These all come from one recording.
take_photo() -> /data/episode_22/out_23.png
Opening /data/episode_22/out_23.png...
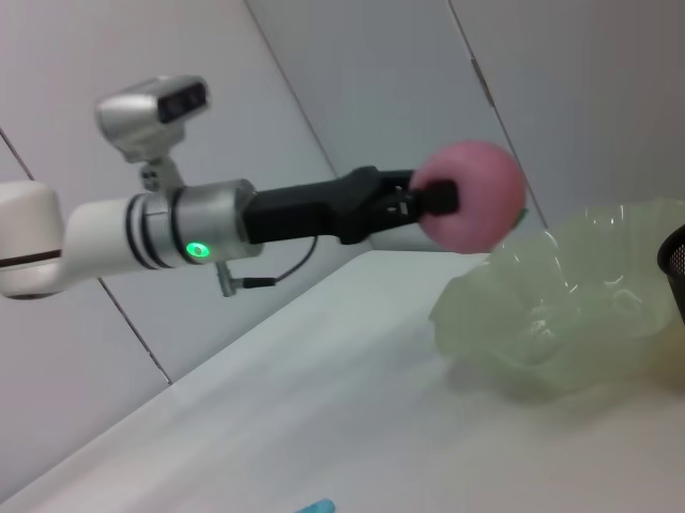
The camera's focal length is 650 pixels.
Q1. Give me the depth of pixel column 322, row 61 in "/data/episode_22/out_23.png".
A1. 32.4 in

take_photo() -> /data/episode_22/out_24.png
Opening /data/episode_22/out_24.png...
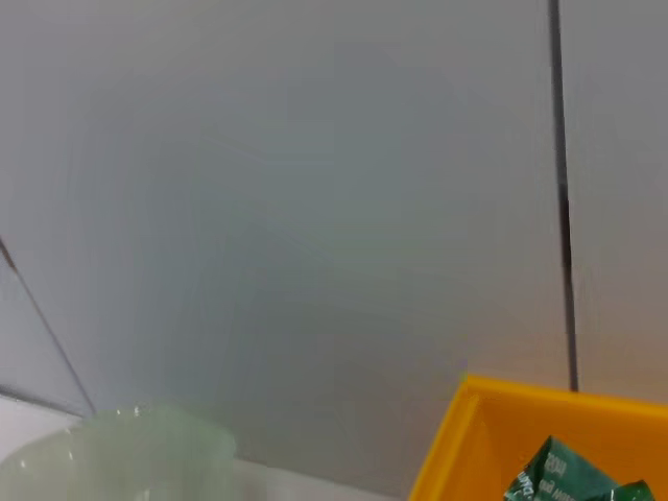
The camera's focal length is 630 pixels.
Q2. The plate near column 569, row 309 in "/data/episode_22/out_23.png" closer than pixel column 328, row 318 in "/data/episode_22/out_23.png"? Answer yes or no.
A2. yes

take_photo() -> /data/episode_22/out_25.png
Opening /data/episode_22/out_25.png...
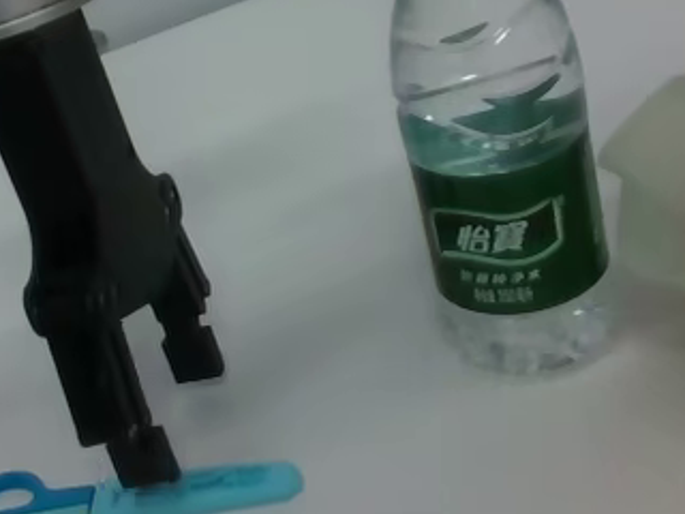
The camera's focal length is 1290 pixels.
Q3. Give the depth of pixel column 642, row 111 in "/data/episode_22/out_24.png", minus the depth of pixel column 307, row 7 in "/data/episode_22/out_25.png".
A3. -23.0 in

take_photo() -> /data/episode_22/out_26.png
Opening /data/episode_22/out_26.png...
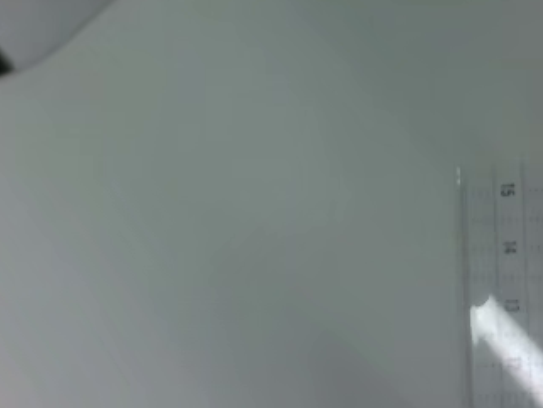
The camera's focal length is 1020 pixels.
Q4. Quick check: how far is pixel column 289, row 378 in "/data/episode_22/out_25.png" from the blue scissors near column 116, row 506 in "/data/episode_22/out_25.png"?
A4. 3.3 in

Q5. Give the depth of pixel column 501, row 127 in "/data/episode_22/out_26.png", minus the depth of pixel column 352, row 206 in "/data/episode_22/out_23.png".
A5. -7.4 in

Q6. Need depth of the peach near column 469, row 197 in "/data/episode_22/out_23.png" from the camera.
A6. 15.9 in

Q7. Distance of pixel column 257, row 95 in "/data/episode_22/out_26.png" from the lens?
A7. 9.5 in

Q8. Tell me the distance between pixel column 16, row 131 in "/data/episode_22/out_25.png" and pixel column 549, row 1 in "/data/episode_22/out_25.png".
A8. 6.4 in

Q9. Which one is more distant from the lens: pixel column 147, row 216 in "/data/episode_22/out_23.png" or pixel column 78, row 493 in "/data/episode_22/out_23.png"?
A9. pixel column 78, row 493 in "/data/episode_22/out_23.png"

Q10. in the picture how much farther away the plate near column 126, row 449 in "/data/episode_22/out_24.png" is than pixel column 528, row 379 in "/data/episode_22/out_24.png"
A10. 5.8 in

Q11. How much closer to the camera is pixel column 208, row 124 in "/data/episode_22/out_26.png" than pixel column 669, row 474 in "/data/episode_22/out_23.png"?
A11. 3.8 in

